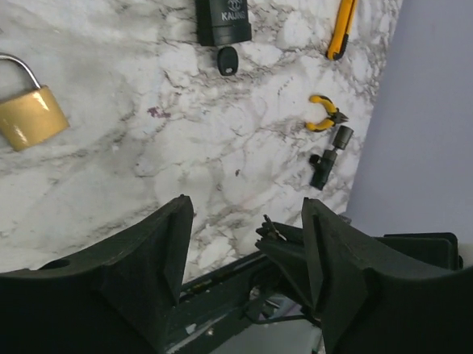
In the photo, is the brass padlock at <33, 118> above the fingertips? yes
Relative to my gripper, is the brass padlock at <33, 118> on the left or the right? left
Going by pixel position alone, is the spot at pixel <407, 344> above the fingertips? no
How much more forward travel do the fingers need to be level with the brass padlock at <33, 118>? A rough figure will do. 72 mm
